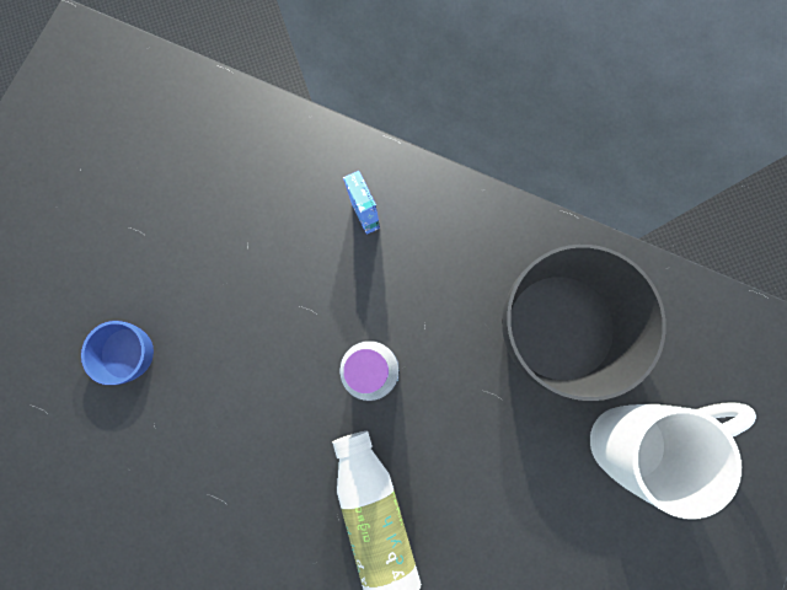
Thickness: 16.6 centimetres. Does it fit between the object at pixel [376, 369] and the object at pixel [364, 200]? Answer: no
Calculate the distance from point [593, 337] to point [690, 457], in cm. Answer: 11.6
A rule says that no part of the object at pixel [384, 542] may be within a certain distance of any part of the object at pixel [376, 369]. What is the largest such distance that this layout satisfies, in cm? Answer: 2.8
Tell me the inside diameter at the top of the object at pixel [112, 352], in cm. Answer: 4.9
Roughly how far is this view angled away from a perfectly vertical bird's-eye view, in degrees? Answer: 9
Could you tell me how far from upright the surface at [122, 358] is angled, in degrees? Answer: 90
